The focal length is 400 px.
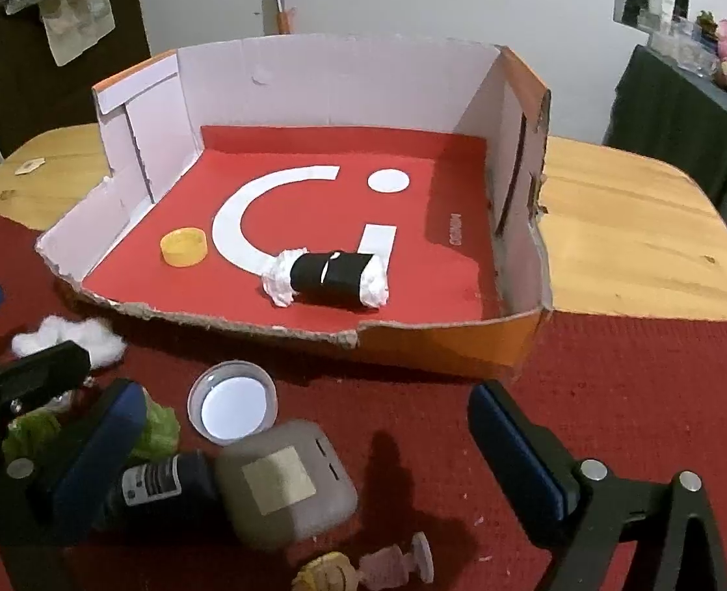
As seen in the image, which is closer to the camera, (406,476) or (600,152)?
(406,476)

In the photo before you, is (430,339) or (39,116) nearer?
(430,339)

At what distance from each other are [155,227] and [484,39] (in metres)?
1.238

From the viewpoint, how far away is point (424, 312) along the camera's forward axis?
0.675 ft

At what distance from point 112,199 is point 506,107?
297 millimetres

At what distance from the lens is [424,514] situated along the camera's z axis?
144 millimetres

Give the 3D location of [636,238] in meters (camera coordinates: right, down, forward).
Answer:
(0.227, -0.041, 0.271)

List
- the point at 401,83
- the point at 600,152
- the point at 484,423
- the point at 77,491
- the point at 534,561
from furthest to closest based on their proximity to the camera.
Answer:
1. the point at 600,152
2. the point at 401,83
3. the point at 534,561
4. the point at 484,423
5. the point at 77,491

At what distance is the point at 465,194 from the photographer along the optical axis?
0.943ft

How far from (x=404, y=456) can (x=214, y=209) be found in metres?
0.220

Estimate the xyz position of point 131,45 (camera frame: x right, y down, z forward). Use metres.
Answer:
(-0.897, -1.007, 1.173)

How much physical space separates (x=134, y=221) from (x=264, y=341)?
183 mm

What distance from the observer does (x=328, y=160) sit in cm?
32.4

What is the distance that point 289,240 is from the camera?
25.6 centimetres

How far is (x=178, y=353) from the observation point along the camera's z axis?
194 millimetres

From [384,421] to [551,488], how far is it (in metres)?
0.108

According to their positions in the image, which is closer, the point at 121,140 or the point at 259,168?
the point at 121,140

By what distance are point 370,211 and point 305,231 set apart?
0.049 m

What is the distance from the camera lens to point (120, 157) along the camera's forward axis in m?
0.247

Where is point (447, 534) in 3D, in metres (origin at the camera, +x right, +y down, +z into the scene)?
(0.037, 0.095, 0.138)

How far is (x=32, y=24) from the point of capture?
70.7 cm

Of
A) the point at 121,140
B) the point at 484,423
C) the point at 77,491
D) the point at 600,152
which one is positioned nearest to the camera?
the point at 77,491

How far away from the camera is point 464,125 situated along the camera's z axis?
0.952ft
